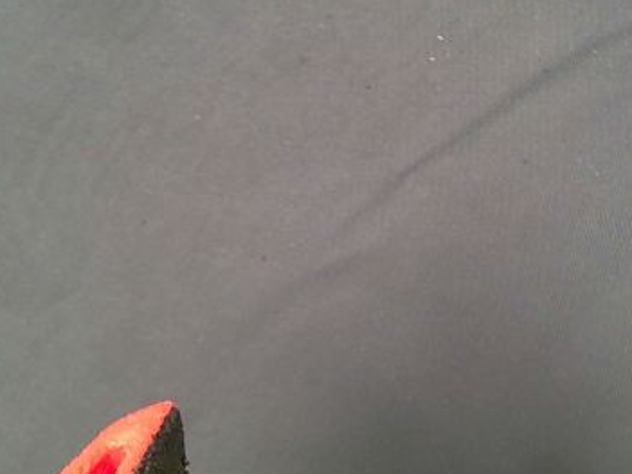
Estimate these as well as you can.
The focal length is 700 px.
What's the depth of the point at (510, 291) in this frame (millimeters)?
220 mm.

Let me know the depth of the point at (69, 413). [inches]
9.2 in.

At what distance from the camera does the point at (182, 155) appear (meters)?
0.224 m.

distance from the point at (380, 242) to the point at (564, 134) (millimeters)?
67 mm.

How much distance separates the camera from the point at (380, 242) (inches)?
8.7 in.

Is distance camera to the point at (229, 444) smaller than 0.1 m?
Nope.

